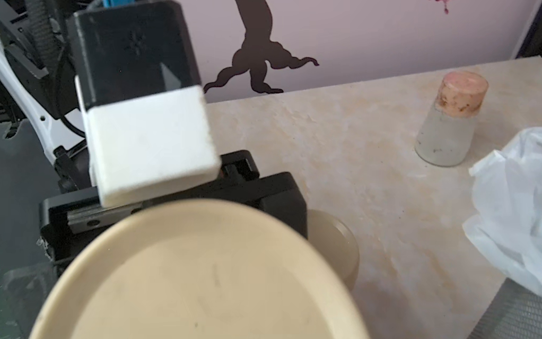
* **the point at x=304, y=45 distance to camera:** 72 cm.
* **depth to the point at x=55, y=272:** 13 cm.
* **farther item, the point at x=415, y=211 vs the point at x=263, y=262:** The point at x=415, y=211.
